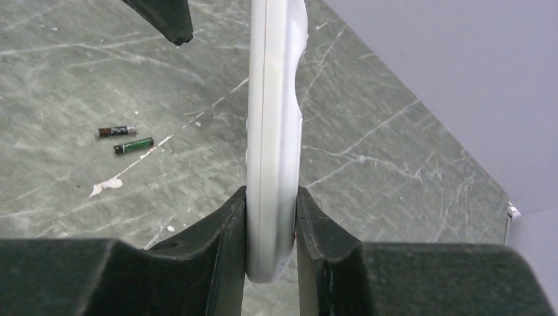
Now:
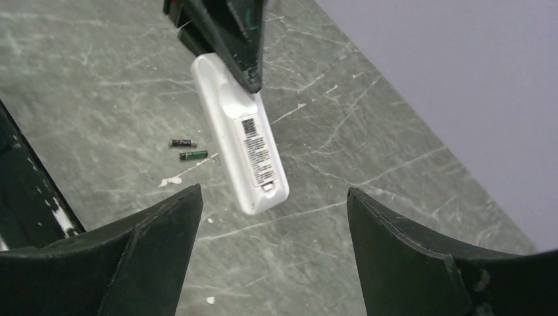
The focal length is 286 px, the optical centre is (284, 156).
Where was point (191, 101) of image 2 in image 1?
[118, 73]
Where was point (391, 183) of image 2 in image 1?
[372, 147]
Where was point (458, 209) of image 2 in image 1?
[437, 165]
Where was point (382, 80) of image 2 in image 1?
[348, 31]
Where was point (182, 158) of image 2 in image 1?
[118, 152]
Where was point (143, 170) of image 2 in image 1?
[62, 177]
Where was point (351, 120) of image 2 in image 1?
[321, 80]
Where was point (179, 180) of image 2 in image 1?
[120, 183]
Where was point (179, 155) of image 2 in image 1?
[114, 148]
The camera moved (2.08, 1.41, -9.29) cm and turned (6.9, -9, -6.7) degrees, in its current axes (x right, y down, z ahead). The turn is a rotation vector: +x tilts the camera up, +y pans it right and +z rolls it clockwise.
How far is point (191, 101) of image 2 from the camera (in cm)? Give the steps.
Match in image 1: (118, 73)
Lens distortion: small
With the camera's turn undone = (118, 73) rotated by (-6.9, 9, 6.7) degrees = (185, 99)
Parallax in x = 185 − 191 = -6 px, too small to triangulate
Estimated depth ≈ 49.8 cm
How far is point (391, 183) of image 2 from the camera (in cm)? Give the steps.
Match in image 1: (372, 147)
Lens distortion: small
With the camera's turn undone = (372, 147) rotated by (-6.9, 9, 6.7) degrees = (423, 196)
Parallax in x = 423 − 391 = 32 px
Pixels from centre = 423 − 284 = 139 px
Depth = (focal length × move right − pixels from centre × move ahead) ÷ parallax = (286 × 2.08 − 139 × (-9.29)) ÷ 32 = (594.88 − (-1291.31)) ÷ 32 = 1886.19 ÷ 32 = 58.9 cm
